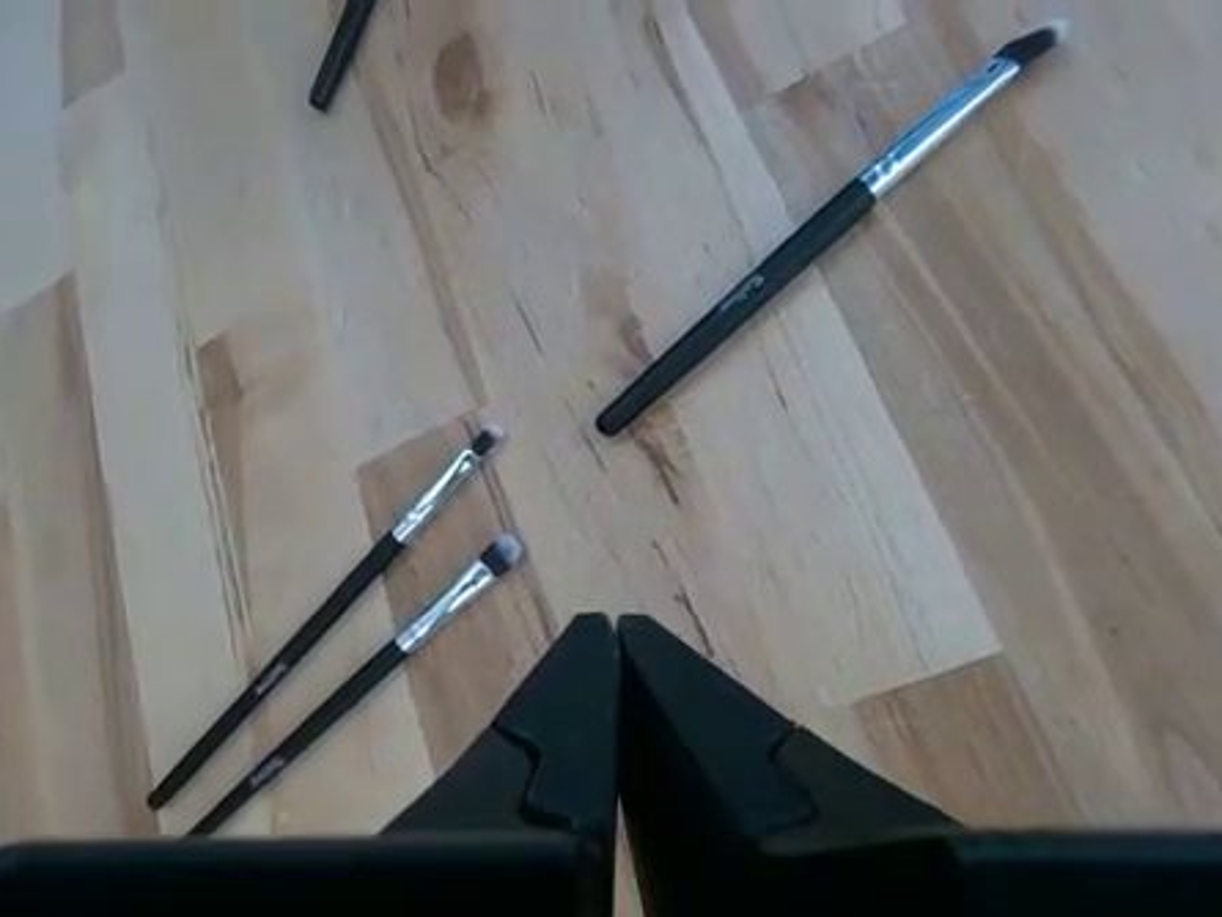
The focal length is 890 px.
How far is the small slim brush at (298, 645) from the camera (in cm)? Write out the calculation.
Real size ≈ 14.4 cm
Endpoints: (150, 806), (498, 429)
Size in the image = √((498 − 150)² + (806 − 429)²) = 513 px
Distance = focal length × real size / size in the image = 890 × 14.4 / 513 = 25.0 cm
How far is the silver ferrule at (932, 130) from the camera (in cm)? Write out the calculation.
Real size ≈ 4.1 cm
Endpoints: (868, 189), (1008, 62)
Size in the image = √((1008 − 868)² + (189 − 62)²) = 189 px
Distance = focal length × real size / size in the image = 890 × 4.1 / 189 = 19.3 cm
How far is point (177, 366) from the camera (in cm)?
28.1
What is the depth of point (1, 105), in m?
0.35
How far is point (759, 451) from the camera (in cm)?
20.5
